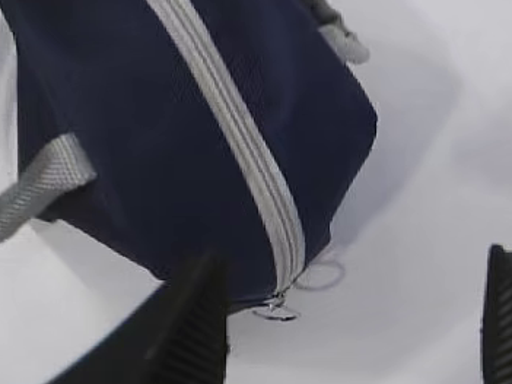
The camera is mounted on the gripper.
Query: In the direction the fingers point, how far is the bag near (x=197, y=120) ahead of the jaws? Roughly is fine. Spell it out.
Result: One hundred fifty-six millimetres
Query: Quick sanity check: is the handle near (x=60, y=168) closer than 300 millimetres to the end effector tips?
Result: Yes
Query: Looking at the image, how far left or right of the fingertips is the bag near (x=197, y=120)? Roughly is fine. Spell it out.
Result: Left by fifty-seven millimetres
